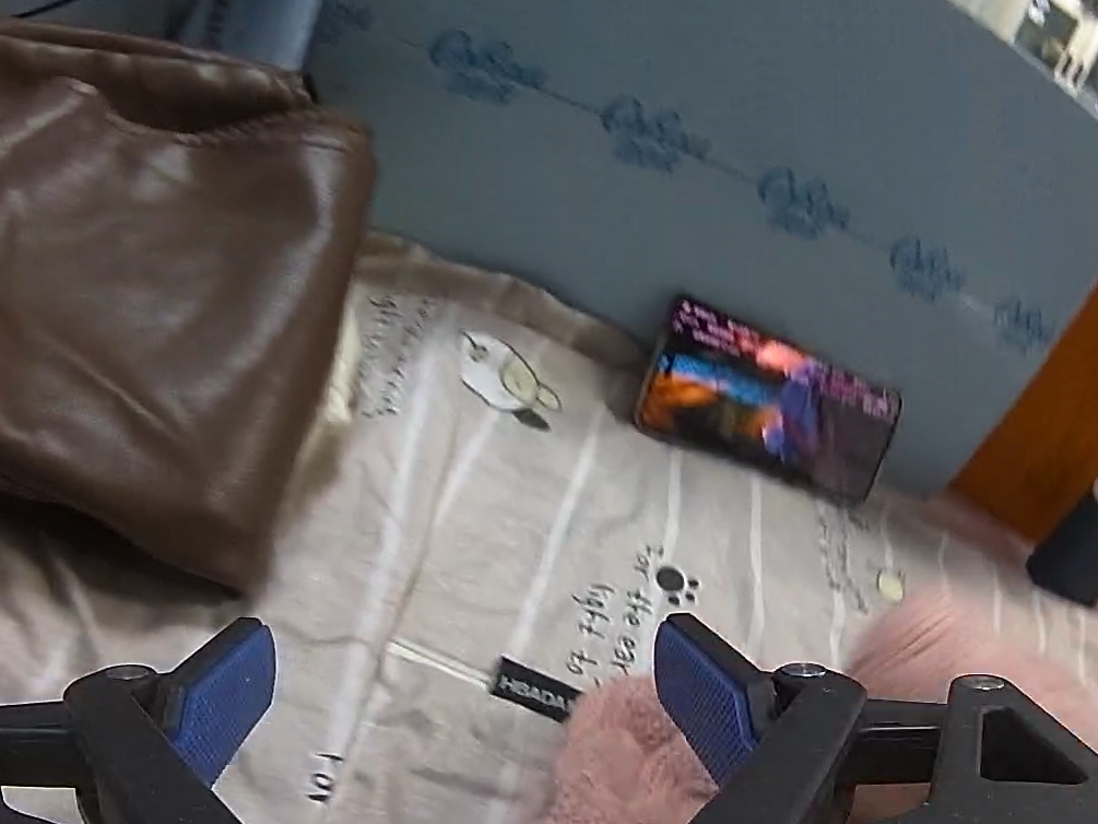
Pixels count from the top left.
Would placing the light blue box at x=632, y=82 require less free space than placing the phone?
no
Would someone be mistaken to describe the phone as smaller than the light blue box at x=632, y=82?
no
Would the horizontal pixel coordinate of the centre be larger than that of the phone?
no
